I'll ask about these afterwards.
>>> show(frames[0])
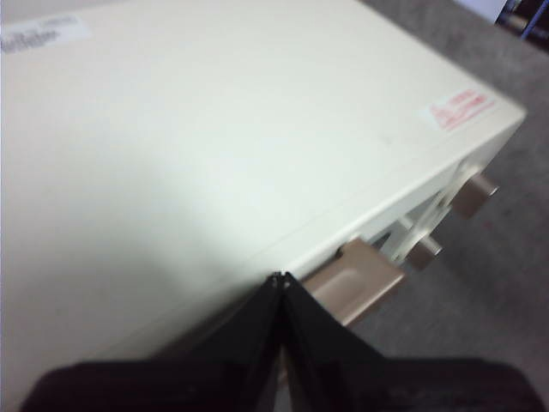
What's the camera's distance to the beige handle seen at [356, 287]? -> 6.3 inches.
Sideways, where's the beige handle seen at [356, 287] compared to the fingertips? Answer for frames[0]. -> Right by 1.2 inches.
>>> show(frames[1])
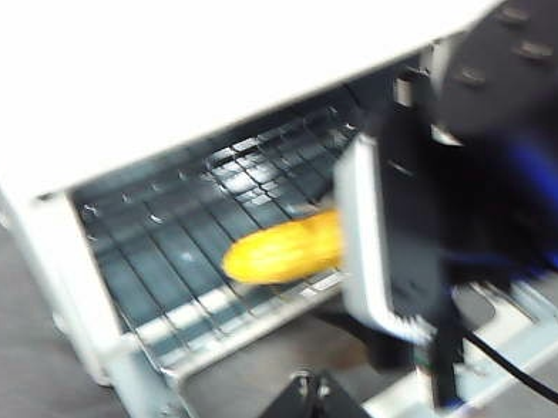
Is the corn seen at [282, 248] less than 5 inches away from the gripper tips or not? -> No.
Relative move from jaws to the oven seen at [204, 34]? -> Left by 2.7 inches, up by 2.4 inches, forward by 12.5 inches.
